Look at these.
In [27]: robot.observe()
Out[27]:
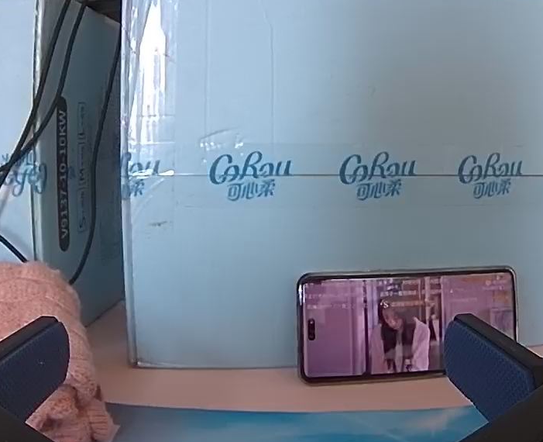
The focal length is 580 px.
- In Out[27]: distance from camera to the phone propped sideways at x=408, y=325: 16 inches
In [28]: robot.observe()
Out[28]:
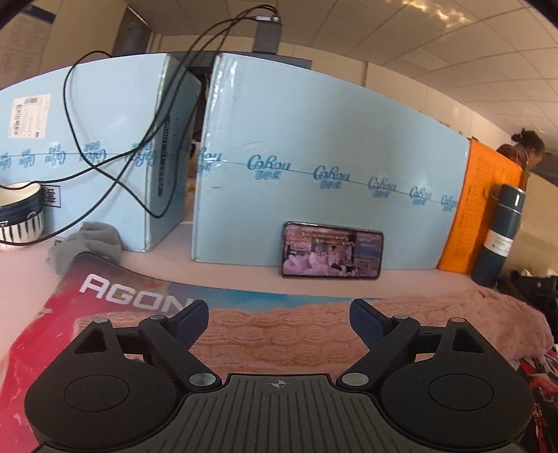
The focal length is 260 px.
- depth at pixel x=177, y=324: 4 inches
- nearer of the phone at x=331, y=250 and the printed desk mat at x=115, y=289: The printed desk mat
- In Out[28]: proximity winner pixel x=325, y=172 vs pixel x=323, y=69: Pixel x=325, y=172
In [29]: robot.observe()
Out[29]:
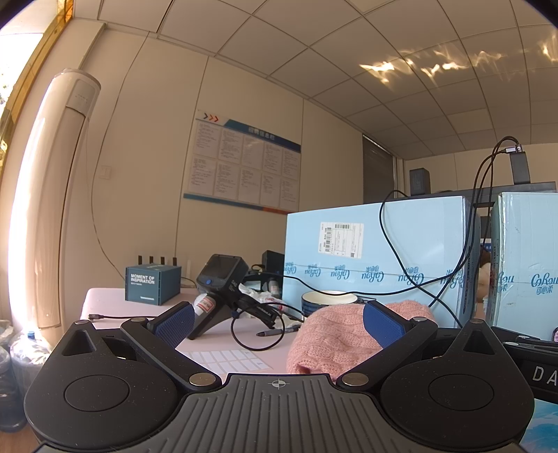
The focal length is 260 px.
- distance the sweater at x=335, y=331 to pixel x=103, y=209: 72 inches
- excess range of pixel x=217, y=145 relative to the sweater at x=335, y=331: 71 inches
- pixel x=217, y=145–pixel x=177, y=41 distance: 45 inches
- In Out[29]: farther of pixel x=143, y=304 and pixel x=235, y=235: Pixel x=235, y=235
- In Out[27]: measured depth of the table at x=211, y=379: 15 inches
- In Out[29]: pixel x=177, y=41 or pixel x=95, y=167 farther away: Pixel x=177, y=41
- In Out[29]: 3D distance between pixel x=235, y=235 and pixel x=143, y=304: 64 inches
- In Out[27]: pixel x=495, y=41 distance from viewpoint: 16 inches
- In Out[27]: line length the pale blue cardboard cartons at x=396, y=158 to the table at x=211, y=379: 8 inches
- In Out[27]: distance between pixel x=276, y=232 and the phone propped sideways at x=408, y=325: 4 inches
